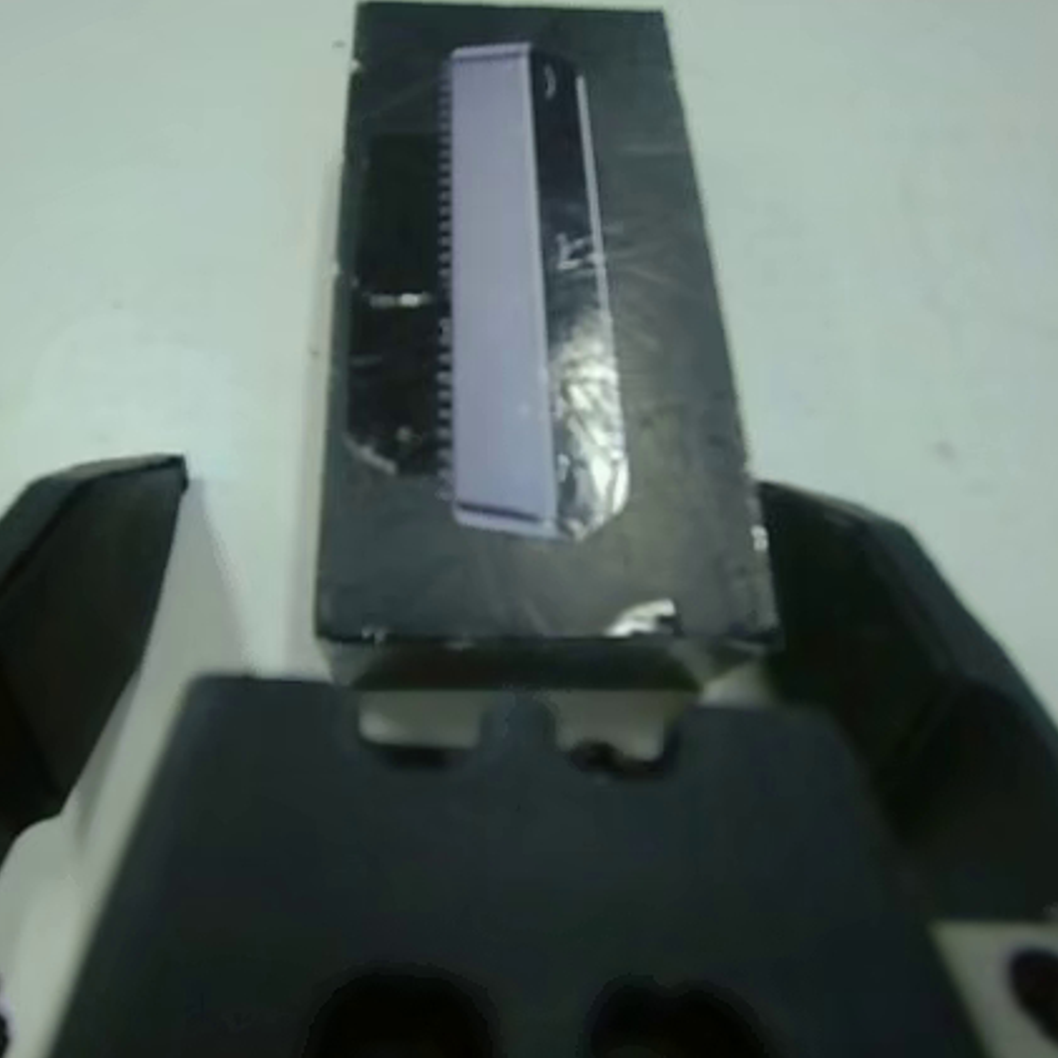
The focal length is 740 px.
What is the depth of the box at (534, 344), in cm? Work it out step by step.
Real size ≈ 5.1 cm
Endpoints: (332, 344), (725, 344)
Size in pixels = 725 − 332 = 393 px
Distance = focal length × real size / size in pixels = 740 × 5.1 / 393 = 9.6 cm
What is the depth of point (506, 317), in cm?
9.8
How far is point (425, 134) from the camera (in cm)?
11.2
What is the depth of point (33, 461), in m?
0.122
